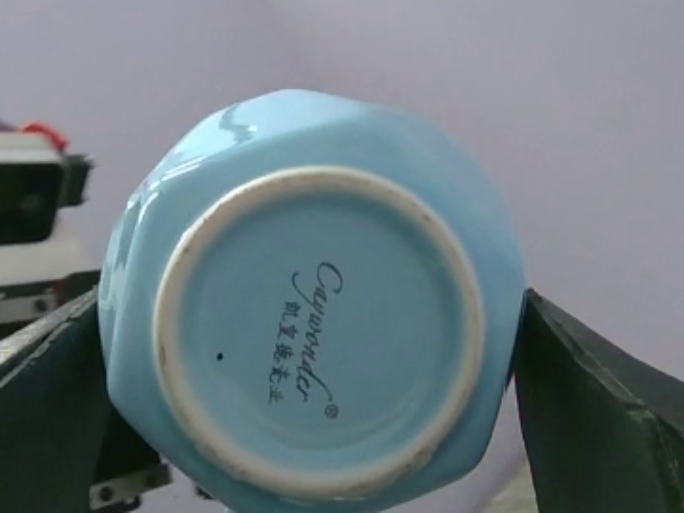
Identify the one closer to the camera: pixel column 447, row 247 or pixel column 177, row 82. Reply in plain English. Closer: pixel column 447, row 247
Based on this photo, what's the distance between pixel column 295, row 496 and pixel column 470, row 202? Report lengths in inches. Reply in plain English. The distance is about 2.0 inches.
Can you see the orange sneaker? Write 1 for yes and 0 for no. 0
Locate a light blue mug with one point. column 316, row 329
